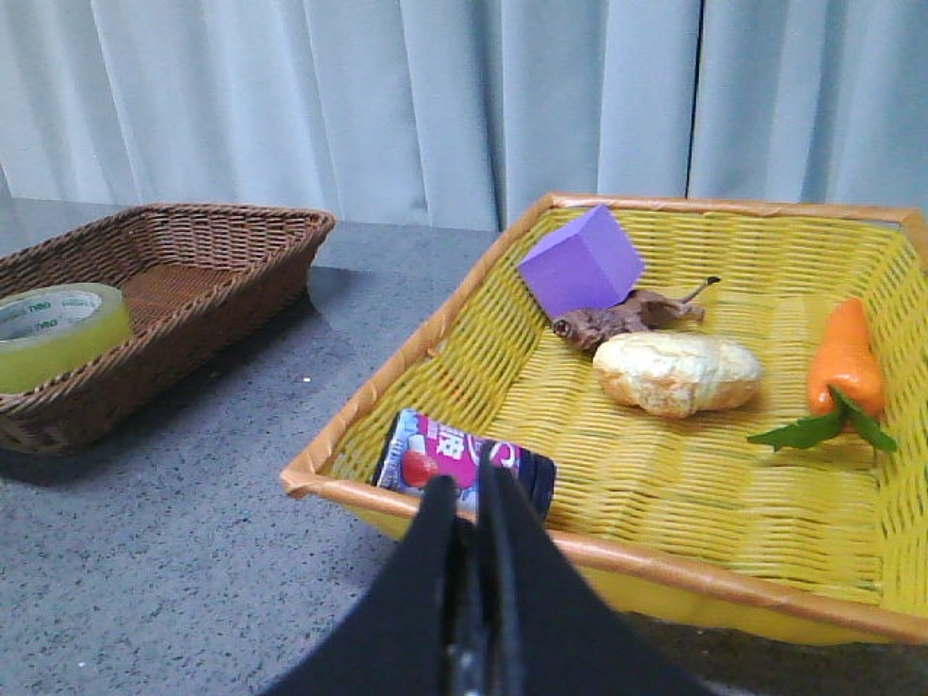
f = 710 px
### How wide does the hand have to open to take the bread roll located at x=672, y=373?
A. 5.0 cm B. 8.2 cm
A. 5.0 cm

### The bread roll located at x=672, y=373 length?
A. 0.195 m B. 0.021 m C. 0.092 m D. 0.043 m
C. 0.092 m

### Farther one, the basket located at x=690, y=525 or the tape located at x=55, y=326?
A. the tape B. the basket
A. the tape

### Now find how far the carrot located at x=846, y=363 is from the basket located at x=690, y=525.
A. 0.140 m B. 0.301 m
A. 0.140 m

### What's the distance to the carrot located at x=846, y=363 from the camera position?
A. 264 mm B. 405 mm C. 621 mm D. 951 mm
B. 405 mm

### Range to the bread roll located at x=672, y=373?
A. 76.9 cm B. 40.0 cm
B. 40.0 cm

